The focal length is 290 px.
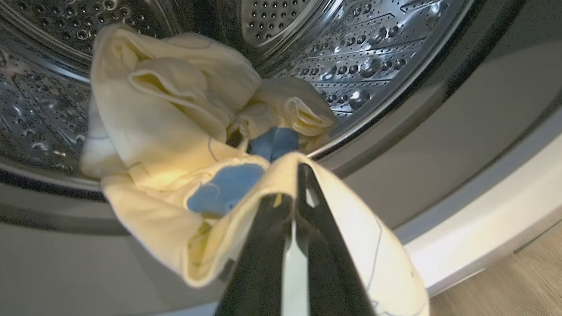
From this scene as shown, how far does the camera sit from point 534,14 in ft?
0.38

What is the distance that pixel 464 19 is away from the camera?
150 mm

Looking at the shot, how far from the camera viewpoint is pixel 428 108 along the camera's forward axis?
0.551 ft

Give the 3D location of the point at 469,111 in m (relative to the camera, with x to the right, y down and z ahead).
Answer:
(0.103, -0.025, 0.147)

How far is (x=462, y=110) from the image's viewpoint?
0.15 m

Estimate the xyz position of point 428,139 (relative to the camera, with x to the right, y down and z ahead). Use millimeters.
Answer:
(88, -11, 163)

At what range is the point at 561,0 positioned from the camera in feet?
0.34

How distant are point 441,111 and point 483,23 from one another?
2.07 inches

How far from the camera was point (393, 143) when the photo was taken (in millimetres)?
181

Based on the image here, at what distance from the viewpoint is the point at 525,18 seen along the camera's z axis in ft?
0.39

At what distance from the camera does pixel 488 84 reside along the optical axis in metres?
0.14

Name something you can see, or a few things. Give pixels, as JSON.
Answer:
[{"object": "steel drum", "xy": [366, 15]}]

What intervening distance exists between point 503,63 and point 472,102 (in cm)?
2.4

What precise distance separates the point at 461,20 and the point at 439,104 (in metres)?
0.05
